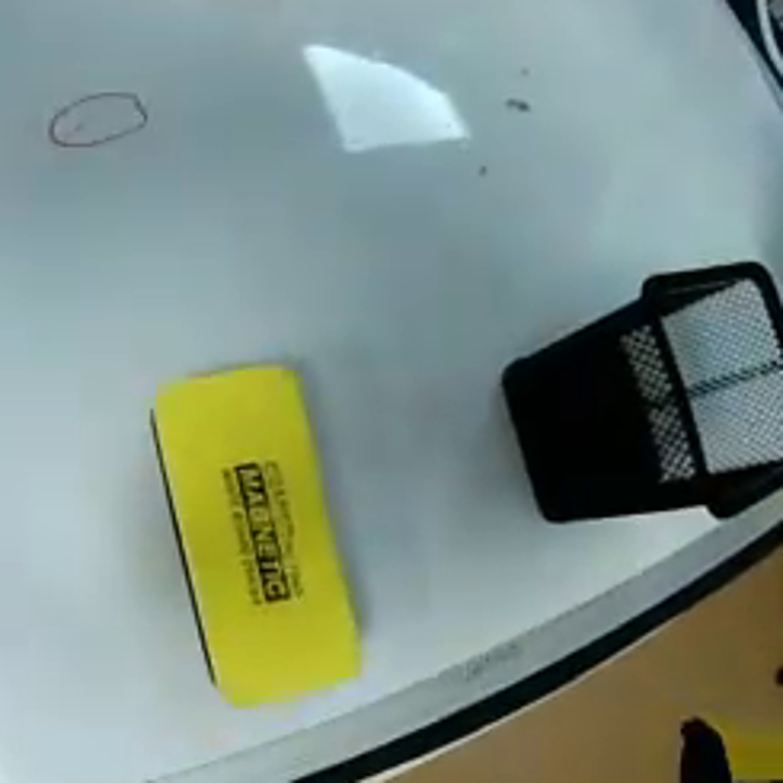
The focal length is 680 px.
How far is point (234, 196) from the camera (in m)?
0.26
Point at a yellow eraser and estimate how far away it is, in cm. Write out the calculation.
Pixel: (238, 455)
Edge pixels: (219, 375), (292, 699)
Size in pixels = sqrt((292 - 219)^2 + (699 - 375)^2) = 332 px
True size: about 10.9 cm
Depth = focal length * true size / size in pixels = 680 * 10.9 / 332 = 22.3 cm
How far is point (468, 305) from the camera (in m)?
0.28
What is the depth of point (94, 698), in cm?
21.7
